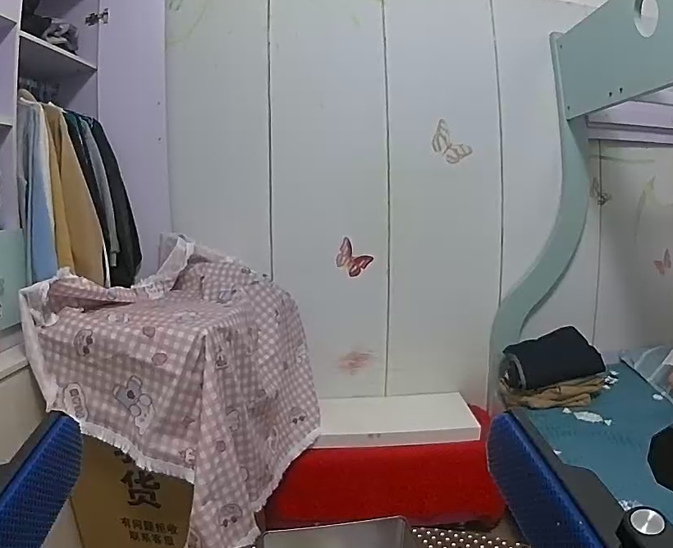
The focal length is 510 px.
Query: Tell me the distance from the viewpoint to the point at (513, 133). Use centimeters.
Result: Roughly 167.4 cm.
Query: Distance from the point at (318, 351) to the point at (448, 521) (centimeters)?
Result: Roughly 74.8 cm.
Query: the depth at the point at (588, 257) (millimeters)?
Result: Roughly 1723 mm.
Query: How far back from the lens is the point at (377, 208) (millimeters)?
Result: Roughly 1720 mm.
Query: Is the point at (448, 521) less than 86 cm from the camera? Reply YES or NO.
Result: NO.
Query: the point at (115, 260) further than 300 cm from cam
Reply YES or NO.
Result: NO.
